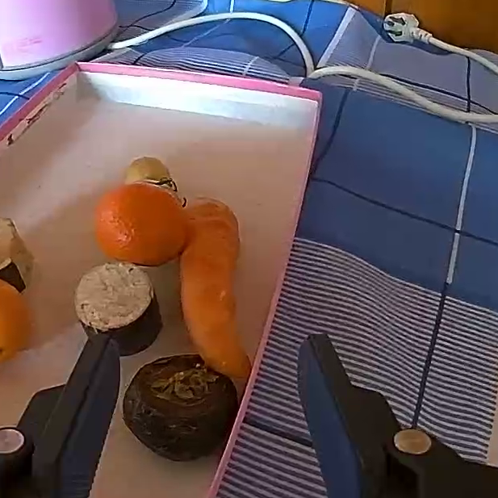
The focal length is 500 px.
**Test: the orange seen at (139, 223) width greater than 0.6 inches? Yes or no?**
yes

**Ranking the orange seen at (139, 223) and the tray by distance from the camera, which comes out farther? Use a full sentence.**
Of the pair the orange seen at (139, 223) and the tray, the one farther out is the tray.

